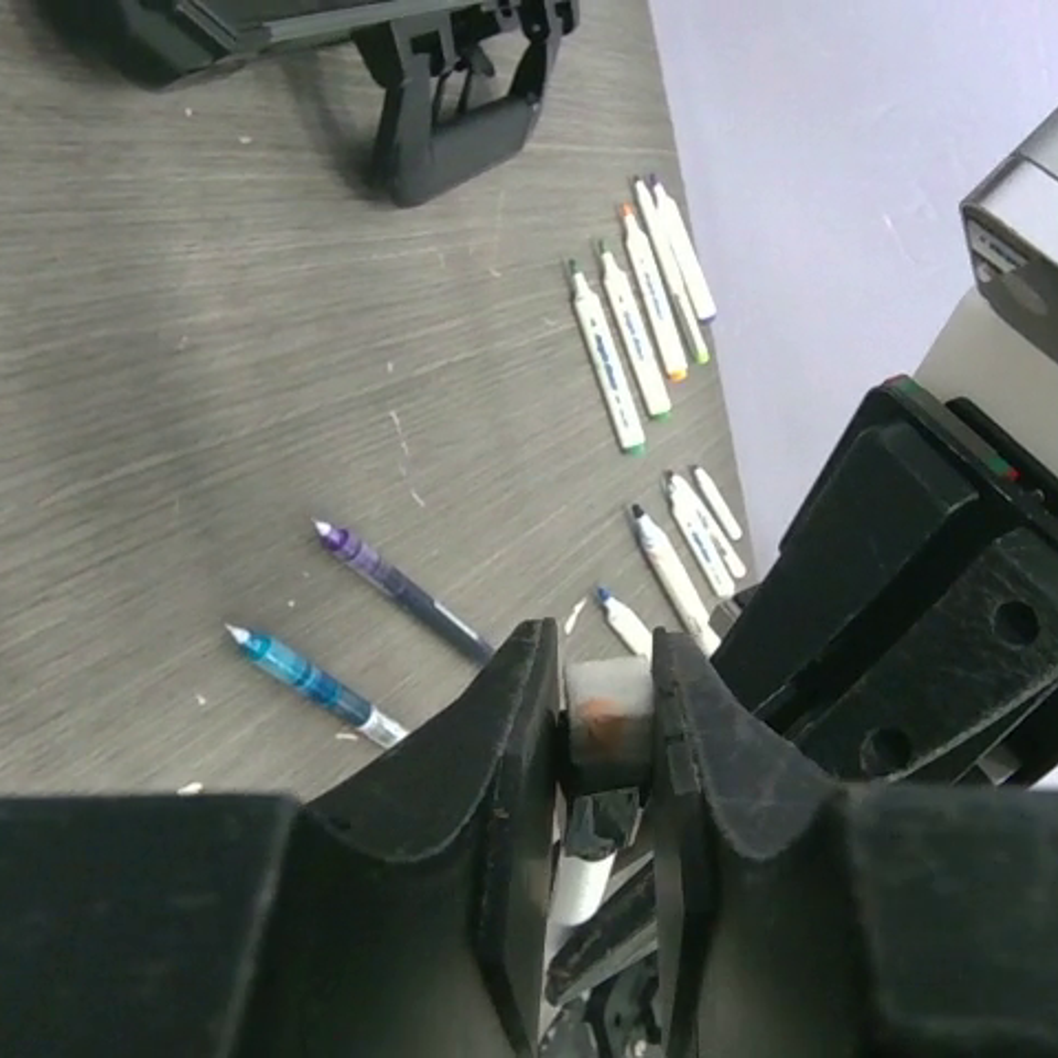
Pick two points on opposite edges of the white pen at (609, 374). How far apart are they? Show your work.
True span: about 11.1 cm
Endpoints: (572, 261), (636, 453)
Apparent span = sqrt((636 - 572)^2 + (453 - 261)^2) = 202 px
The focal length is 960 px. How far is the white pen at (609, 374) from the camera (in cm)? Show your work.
Distance from the camera = focal length * true span / apparent span = 960 * 11.1 / 202 = 52.8 cm
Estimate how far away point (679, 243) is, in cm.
62.9
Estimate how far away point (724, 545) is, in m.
0.653
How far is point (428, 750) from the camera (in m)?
0.093
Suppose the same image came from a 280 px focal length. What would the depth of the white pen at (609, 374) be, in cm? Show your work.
Distance from the camera = focal length * true span / apparent span = 280 * 11.1 / 202 = 15.4 cm
